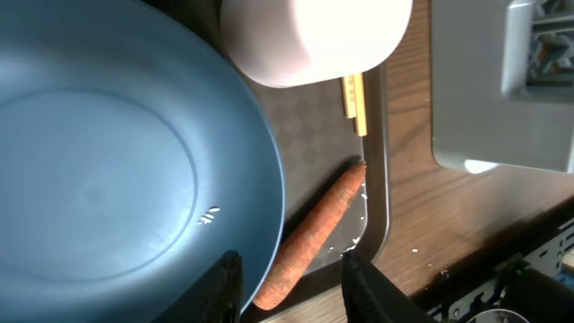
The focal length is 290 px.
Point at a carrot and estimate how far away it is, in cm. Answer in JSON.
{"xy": [300, 248], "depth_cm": 20.7}
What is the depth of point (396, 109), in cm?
23.9
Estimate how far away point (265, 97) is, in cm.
19.0
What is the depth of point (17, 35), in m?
0.133
